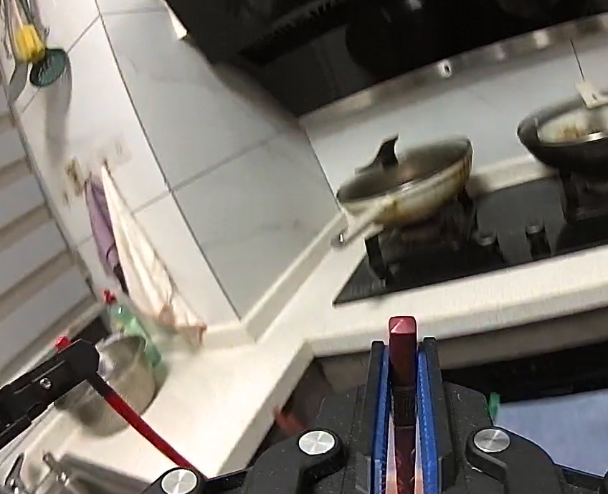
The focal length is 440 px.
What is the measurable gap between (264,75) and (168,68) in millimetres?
291

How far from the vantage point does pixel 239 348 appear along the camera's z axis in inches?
37.37

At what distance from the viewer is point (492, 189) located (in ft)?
3.586

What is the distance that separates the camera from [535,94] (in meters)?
0.973

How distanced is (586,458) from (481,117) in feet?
3.028

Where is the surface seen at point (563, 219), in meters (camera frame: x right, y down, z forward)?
(0.503, -0.056, 0.764)

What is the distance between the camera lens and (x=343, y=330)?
31.87 inches

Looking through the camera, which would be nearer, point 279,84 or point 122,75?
point 122,75

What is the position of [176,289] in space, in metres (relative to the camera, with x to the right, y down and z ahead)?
(-0.290, 0.092, 0.969)

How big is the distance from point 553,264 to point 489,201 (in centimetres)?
40.0

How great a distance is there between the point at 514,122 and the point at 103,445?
125.3 cm

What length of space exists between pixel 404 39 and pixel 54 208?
3.299 ft

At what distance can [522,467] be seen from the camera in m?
0.059

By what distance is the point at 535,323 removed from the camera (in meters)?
0.636

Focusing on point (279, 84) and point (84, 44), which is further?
point (279, 84)

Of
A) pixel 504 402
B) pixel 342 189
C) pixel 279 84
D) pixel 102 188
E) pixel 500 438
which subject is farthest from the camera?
pixel 279 84

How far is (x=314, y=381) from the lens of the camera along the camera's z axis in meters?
0.855

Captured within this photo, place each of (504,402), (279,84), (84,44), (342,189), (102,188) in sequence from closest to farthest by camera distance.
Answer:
1. (504,402)
2. (84,44)
3. (102,188)
4. (342,189)
5. (279,84)

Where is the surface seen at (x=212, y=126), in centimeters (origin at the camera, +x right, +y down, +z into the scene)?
(-21.9, -27.2, 98.9)

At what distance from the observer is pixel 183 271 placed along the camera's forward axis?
3.069 feet

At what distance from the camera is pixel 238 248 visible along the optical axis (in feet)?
3.208

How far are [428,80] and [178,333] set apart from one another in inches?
34.61
